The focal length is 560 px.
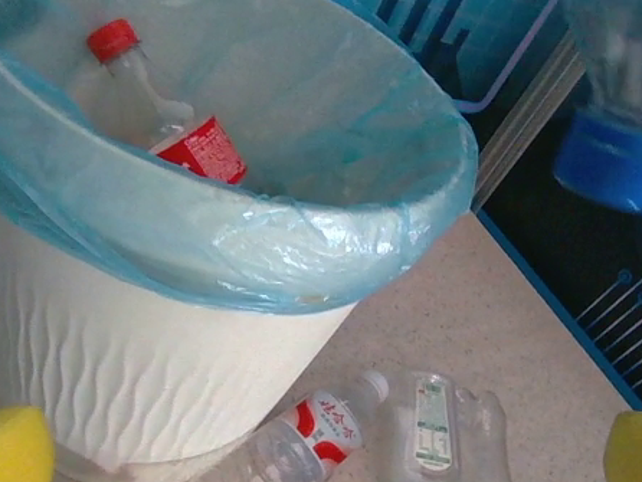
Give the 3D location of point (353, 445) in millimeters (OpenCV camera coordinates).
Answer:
(25, 158, 434)

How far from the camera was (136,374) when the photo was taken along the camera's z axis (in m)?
0.283

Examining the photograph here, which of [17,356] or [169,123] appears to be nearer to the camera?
[17,356]

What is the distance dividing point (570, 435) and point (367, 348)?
0.812 ft

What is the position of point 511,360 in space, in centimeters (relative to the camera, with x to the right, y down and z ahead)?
(22.5, 14.1, 66.2)

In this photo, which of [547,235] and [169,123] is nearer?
[169,123]

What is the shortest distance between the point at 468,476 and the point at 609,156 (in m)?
0.374

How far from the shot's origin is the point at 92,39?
0.358 m

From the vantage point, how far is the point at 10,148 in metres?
0.200

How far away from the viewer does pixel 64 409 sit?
322 millimetres

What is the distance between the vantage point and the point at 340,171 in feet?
1.264

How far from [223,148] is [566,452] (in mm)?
482

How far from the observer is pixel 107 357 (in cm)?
27.5

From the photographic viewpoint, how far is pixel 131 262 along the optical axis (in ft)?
0.701

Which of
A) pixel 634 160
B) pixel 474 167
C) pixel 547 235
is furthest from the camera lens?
pixel 547 235

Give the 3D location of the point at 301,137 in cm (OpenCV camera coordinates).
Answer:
(-1.4, -7.5, 40.5)

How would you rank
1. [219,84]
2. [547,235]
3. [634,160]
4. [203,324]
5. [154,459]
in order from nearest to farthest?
[634,160], [203,324], [154,459], [219,84], [547,235]

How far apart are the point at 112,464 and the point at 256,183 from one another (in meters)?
0.214

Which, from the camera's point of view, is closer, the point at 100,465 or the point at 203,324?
the point at 203,324

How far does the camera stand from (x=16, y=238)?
24.2 centimetres

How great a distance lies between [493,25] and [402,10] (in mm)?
142

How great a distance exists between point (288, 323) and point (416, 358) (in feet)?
1.227

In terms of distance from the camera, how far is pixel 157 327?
0.248 metres
